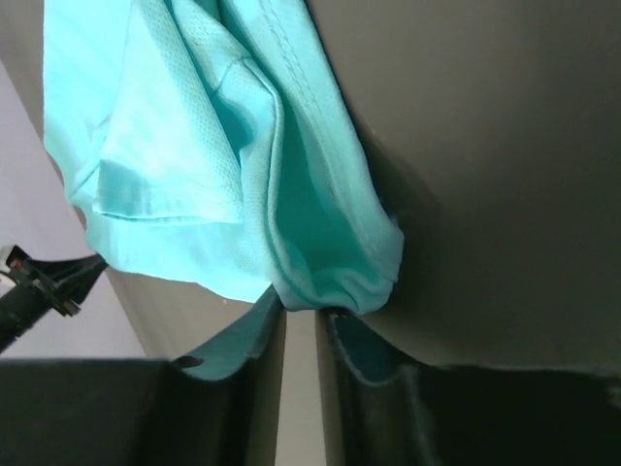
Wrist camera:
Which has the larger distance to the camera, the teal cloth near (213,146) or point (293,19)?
teal cloth near (213,146)

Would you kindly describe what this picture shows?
A folded, rumpled turquoise cloth lies on a plain brownish-grey surface, with dark gripper jaws at the bottom edge and part of another dark device at the left.

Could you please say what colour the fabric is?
The fabric is turquoise.

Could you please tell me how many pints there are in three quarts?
Six pints.

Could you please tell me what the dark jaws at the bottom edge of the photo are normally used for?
Gripping and holding objects.

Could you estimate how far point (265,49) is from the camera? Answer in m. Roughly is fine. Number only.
0.12

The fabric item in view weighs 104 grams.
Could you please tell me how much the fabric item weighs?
It weighs 104 grams.

